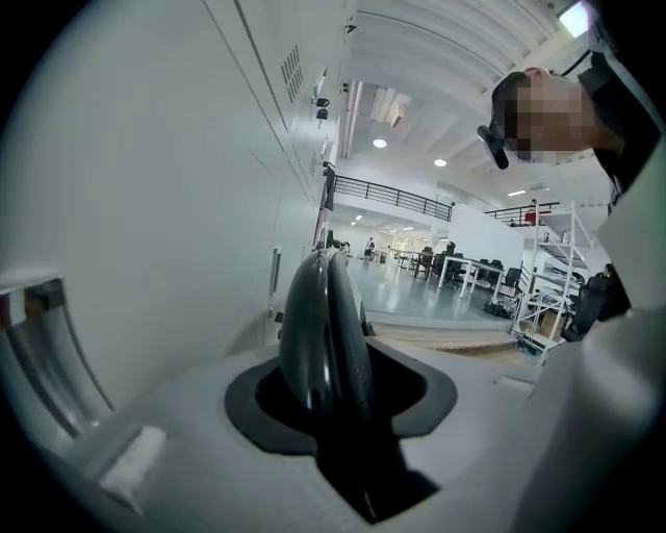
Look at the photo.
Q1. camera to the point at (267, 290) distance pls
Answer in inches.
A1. around 9.7 inches

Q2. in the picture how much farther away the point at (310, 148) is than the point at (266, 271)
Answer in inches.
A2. around 3.9 inches

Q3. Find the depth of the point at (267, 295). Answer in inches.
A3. around 9.9 inches

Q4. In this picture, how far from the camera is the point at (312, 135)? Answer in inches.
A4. around 12.3 inches

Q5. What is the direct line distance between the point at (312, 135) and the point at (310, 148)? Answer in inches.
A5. around 1.2 inches

